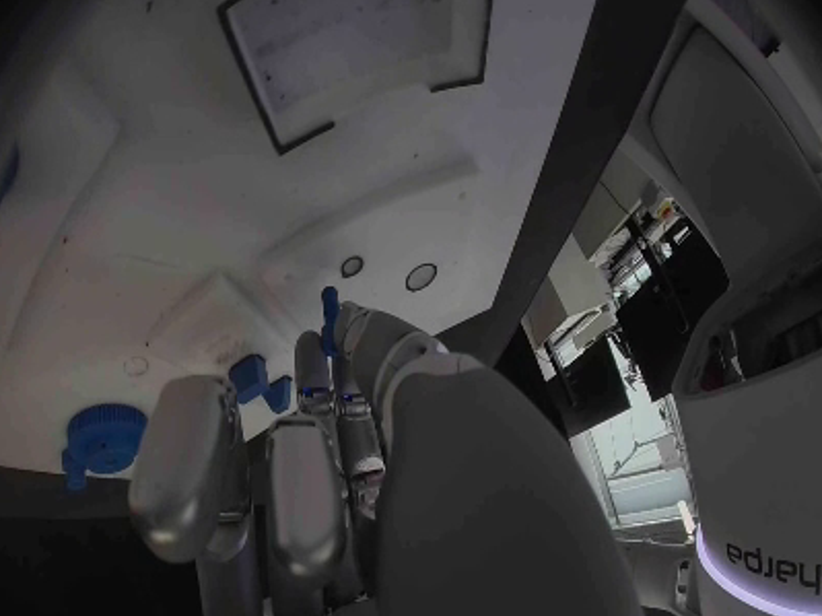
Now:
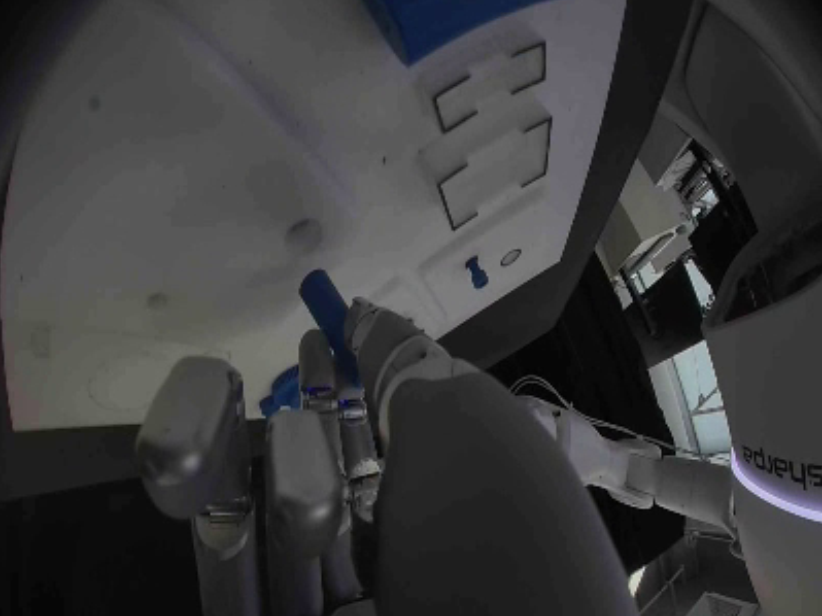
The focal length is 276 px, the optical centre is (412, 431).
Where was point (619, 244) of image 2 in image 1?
[544, 318]
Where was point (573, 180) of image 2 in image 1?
[523, 172]
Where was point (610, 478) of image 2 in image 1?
hidden
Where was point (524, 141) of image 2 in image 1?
out of view
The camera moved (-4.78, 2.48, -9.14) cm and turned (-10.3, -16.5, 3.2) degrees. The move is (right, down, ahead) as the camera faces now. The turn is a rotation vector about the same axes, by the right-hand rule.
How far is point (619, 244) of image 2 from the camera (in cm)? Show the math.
In image 1: (544, 318)
Lens distortion: too large to triangulate
Depth by eye: about 108.1 cm
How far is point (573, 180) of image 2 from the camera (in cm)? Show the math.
In image 1: (523, 172)
Lens distortion: too large to triangulate
Depth by eye: about 17.2 cm
